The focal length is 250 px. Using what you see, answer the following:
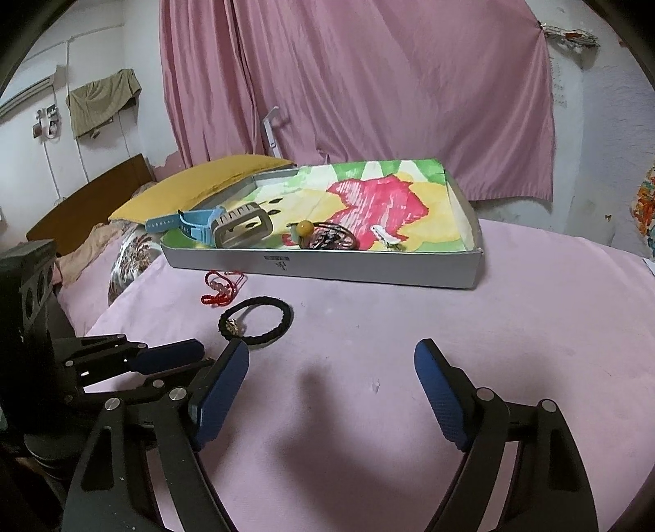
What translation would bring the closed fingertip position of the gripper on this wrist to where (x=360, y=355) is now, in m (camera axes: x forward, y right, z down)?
(0.025, 0.018, 0.014)

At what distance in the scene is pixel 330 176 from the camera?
38.8 cm

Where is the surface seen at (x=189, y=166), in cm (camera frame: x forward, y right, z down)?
(169.3, -114.9, -89.7)

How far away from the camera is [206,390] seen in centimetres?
7.2

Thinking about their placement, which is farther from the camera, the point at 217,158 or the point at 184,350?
the point at 217,158

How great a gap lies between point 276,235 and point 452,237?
195 mm

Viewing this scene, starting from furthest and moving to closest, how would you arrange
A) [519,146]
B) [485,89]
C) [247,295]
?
[519,146] > [485,89] > [247,295]

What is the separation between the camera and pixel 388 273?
190 mm

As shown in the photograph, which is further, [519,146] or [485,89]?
[519,146]

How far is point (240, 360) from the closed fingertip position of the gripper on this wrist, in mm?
49

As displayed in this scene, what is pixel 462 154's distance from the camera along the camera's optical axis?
997 mm

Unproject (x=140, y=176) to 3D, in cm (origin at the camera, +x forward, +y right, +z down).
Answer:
(184.4, -189.6, -99.7)

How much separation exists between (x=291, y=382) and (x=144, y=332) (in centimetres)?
16.4

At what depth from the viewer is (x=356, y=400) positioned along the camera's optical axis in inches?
5.15

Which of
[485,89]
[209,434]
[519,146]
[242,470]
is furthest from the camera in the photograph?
[519,146]

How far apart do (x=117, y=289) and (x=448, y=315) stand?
2.749 feet

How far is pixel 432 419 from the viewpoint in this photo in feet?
0.373

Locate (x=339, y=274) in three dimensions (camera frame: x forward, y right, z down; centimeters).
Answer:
(20.4, 0.8, -0.1)

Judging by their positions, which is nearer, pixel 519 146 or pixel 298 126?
pixel 519 146

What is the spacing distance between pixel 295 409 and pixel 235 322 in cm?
8.7

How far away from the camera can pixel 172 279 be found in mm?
257

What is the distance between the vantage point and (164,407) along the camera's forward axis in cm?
6.2

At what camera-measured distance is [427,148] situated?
1.060 meters

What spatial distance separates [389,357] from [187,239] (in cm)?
28.5

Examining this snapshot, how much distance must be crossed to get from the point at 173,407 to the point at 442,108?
1292mm

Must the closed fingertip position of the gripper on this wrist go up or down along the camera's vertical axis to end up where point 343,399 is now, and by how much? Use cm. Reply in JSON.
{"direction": "down", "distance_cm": 3.5}

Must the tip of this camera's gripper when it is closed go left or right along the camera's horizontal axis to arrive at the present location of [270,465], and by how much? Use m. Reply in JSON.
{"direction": "left", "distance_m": 0.033}
